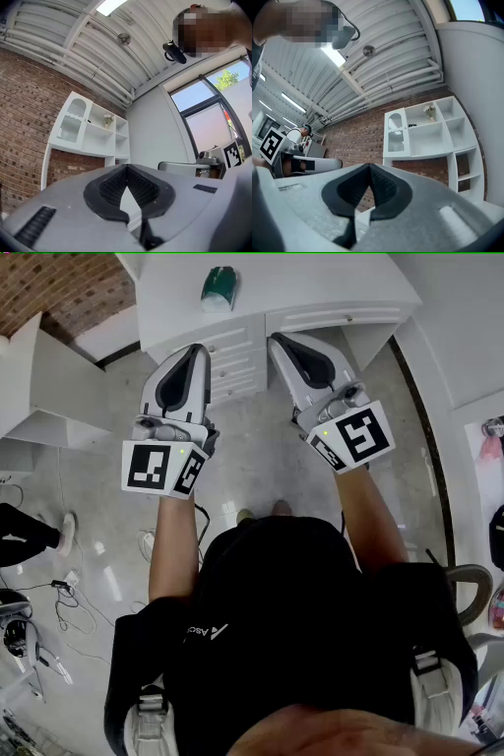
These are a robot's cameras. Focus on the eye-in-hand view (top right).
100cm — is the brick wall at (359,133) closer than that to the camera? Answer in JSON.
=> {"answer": false}
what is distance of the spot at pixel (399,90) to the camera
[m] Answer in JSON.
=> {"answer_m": 1.522}
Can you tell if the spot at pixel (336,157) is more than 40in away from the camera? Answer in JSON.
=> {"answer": true}
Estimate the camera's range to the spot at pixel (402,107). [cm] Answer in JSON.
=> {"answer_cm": 152.2}
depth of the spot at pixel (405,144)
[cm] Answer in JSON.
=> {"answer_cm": 78.4}
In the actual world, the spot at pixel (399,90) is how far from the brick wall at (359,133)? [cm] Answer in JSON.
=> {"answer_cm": 136.0}
